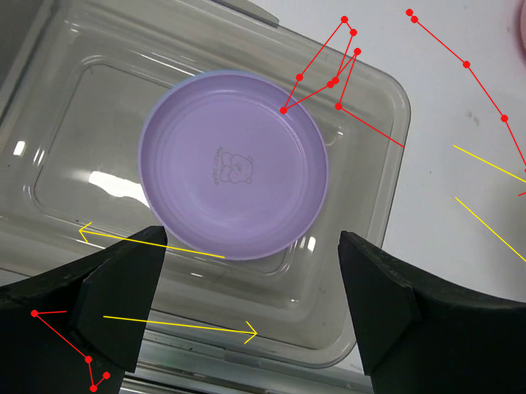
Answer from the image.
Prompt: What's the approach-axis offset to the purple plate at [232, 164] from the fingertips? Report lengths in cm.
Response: Around 15.3 cm forward.

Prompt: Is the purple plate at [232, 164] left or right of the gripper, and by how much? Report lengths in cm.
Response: Maybe 2.6 cm to the left.

